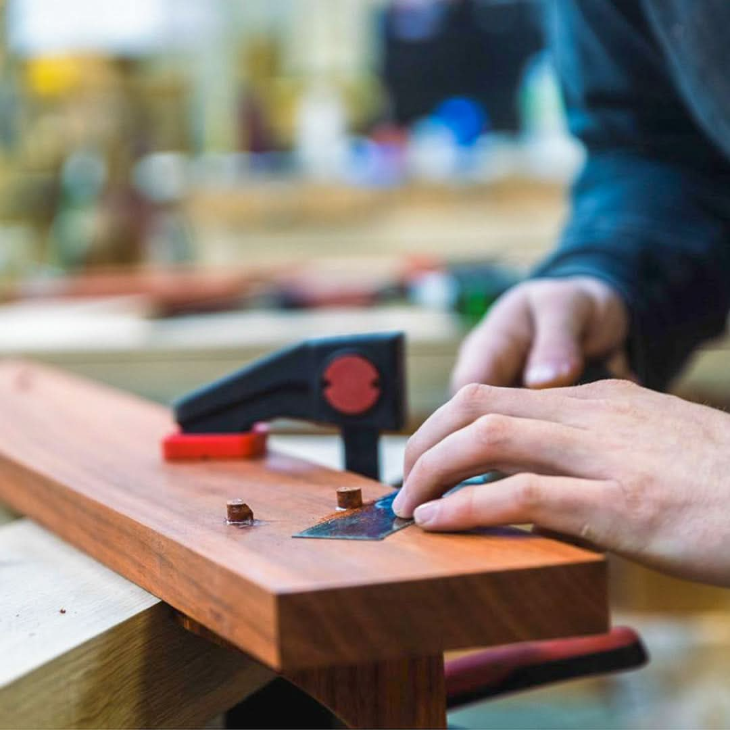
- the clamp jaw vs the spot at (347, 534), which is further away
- The more distant is the clamp jaw.
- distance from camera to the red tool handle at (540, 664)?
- The depth is 67.0 cm.
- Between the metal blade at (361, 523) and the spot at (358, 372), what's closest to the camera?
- The metal blade at (361, 523) is nearer.
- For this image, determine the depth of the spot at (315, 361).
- It's about 69.1 cm away.
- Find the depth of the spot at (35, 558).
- It's 66.0 cm away.
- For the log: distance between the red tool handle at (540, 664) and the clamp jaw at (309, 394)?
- They're about 15.3 cm apart.
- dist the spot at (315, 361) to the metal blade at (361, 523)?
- approx 12.2 cm
